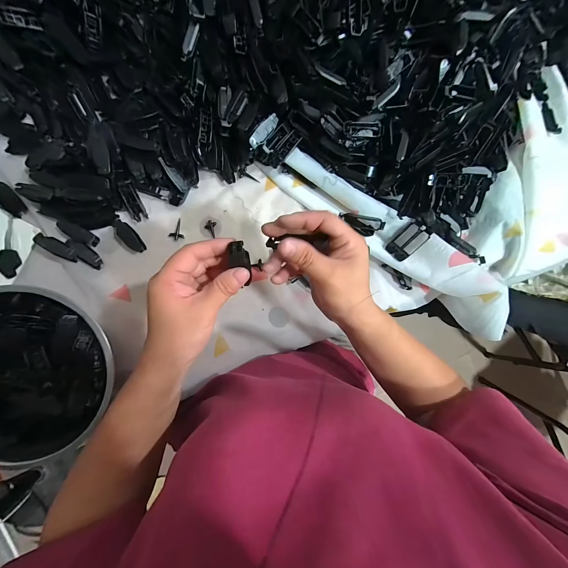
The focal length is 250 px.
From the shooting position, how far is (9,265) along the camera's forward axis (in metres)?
0.323

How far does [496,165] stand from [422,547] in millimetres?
437

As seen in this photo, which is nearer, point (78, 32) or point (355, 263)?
point (355, 263)

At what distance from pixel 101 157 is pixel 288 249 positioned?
273 mm

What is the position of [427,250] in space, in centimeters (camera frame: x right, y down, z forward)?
(20.2, -4.7, 35.0)

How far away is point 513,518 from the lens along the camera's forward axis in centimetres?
14.6

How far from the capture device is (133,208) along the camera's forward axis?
1.114 feet

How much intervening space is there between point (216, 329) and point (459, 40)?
486mm

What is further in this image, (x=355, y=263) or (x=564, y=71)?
(x=564, y=71)

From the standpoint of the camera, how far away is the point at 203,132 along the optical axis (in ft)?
1.053

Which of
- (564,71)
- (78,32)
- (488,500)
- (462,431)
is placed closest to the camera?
(488,500)

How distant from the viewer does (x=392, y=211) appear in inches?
13.78

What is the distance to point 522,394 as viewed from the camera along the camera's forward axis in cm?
115.0

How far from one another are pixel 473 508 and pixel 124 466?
0.274 m

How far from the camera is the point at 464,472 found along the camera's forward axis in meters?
0.171

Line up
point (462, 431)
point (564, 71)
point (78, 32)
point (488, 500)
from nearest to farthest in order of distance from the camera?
point (488, 500), point (462, 431), point (78, 32), point (564, 71)

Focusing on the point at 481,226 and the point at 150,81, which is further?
the point at 481,226

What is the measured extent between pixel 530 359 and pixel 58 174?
4.314 feet

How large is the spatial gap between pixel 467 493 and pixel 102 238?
45.5 cm

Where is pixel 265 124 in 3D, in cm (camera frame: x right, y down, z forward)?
(-2.3, -19.9, 31.1)

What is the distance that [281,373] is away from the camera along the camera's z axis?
0.295 meters

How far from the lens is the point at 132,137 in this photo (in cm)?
31.3

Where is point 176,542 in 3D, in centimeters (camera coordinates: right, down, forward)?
(-6.6, 15.8, 15.2)
